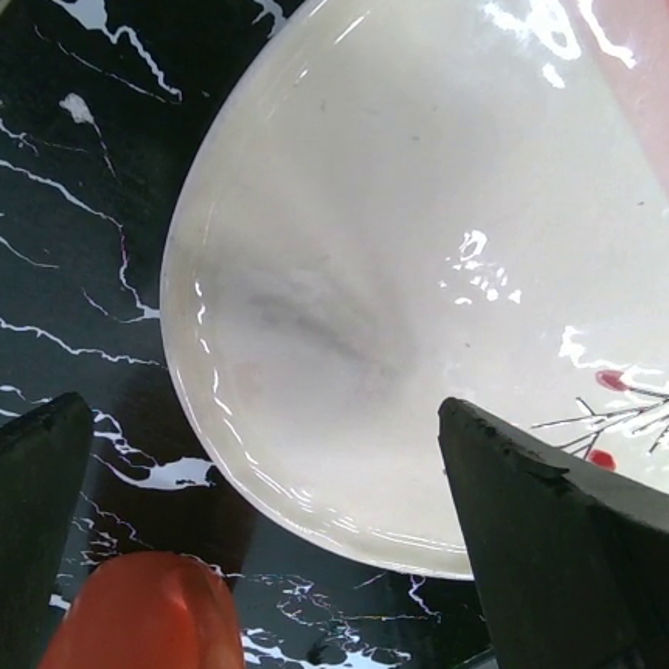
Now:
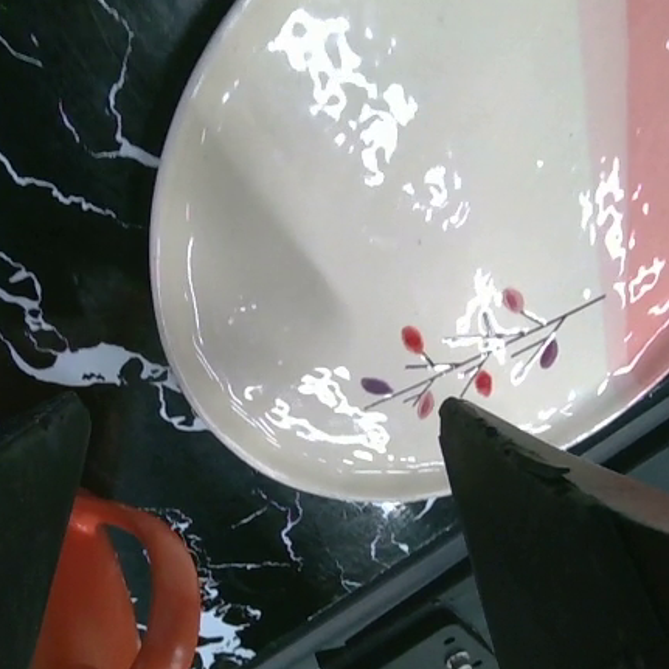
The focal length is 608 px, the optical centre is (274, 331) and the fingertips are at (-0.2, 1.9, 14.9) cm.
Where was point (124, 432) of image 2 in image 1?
[236, 523]
